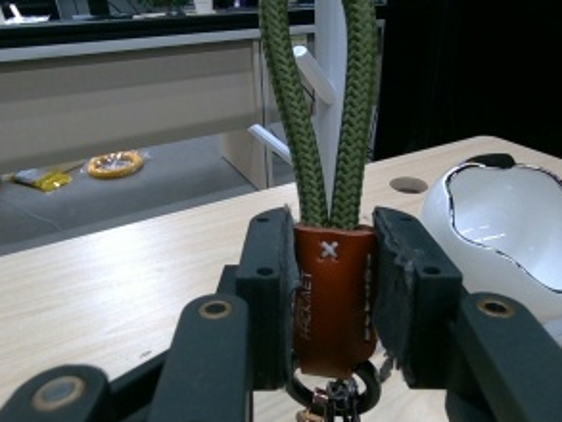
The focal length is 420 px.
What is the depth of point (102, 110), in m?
1.477
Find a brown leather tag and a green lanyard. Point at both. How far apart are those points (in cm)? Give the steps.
Brown leather tag: at (334, 298), depth ≈ 9.5 cm
Green lanyard: at (311, 179), depth ≈ 9.8 cm
Difference in the image plane ≈ 2.8 cm
Depth difference = 9.8 - 9.5 = 0.3 cm
Straight-line distance = √(difference in the image plane² + depth difference²) = √(2.8² + 0.3²) = 2.8 cm
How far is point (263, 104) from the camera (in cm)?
175.5
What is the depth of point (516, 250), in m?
0.355
